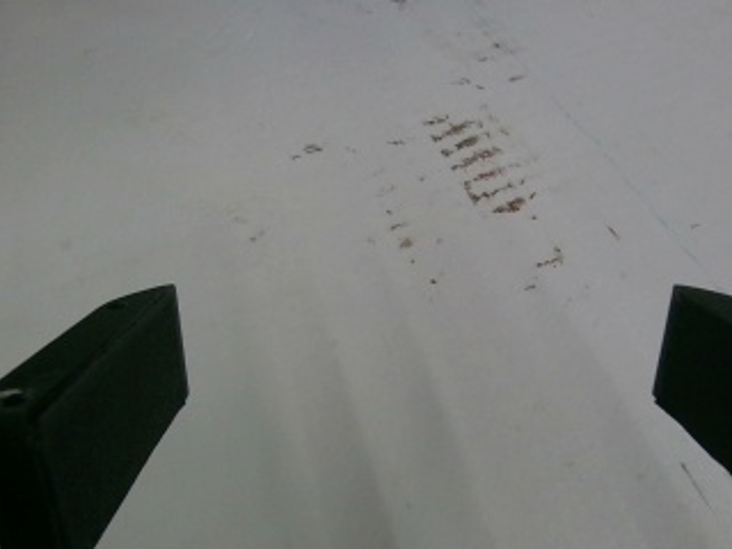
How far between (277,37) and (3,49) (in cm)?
16.7

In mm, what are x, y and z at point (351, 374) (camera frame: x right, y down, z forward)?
(-6, 39, 193)

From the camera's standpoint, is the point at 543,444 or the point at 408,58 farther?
the point at 408,58

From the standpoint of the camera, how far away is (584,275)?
0.214 meters

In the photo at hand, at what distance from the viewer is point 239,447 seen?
18.0cm

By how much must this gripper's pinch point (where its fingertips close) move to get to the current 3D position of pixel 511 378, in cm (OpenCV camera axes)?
(4.6, 3.2, 7.9)

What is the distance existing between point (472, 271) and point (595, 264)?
0.055 metres

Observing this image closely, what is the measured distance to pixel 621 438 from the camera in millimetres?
178

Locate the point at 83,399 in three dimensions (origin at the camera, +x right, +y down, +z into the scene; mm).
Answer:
(-36, 16, 64)

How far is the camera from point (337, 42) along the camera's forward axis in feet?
0.993

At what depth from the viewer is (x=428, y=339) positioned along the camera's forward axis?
0.200 meters

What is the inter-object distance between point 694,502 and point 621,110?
19.7 cm

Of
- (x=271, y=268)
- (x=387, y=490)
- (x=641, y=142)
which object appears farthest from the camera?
(x=641, y=142)

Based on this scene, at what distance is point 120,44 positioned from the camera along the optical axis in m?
0.305

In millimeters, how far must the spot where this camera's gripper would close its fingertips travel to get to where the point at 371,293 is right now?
100

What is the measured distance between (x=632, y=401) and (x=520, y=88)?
0.179 metres

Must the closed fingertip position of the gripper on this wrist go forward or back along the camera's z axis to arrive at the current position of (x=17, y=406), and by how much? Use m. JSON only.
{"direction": "back", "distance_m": 0.054}

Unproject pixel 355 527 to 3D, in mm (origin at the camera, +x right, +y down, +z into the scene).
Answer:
(-3, 85, 166)

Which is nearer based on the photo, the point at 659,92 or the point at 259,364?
the point at 259,364

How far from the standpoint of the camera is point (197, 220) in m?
0.234

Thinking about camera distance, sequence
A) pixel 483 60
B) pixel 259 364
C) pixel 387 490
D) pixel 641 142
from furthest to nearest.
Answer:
pixel 483 60 → pixel 641 142 → pixel 259 364 → pixel 387 490

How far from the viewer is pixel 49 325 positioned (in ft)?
0.678

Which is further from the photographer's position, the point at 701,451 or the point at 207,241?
the point at 207,241

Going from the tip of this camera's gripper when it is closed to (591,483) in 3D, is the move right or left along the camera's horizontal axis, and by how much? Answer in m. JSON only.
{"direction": "right", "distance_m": 0.068}

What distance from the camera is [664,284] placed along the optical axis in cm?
21.1

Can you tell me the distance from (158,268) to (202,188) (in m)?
0.047

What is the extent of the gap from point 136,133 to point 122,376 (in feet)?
0.747
